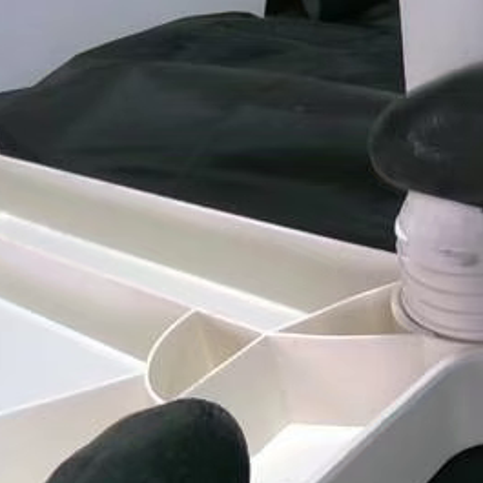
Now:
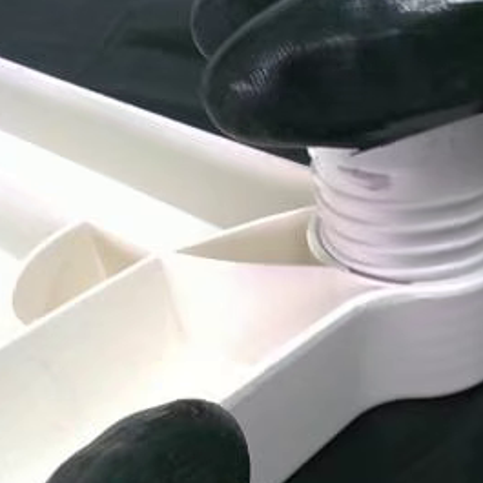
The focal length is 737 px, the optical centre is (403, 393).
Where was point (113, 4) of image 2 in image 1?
[198, 126]
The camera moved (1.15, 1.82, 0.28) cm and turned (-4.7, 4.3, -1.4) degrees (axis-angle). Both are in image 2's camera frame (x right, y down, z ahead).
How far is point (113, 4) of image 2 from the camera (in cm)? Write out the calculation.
In image 1: (198, 126)
Lens distortion: too large to triangulate
Depth by eye ≈ 35.4 cm
